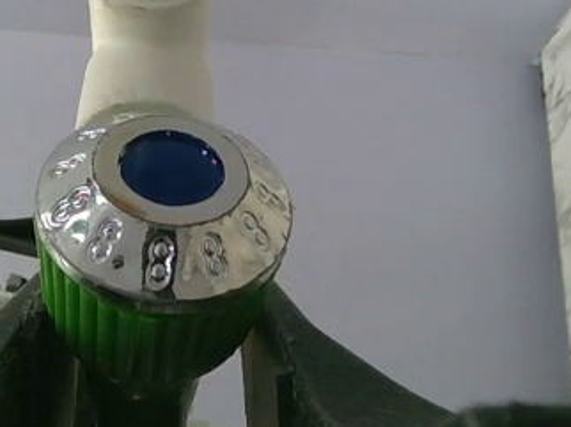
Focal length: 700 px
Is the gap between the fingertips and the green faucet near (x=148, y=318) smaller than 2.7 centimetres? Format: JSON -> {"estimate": false}
